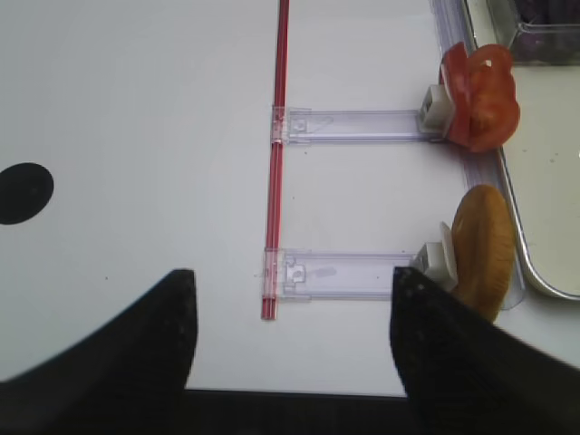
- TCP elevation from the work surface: 21 cm
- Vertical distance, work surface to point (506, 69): 6 cm
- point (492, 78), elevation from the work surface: 5 cm
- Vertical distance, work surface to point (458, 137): 3 cm
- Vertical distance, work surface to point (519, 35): 4 cm
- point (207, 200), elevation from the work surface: 0 cm
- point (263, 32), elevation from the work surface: 0 cm
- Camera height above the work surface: 33 cm
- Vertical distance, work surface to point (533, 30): 4 cm
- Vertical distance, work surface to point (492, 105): 5 cm
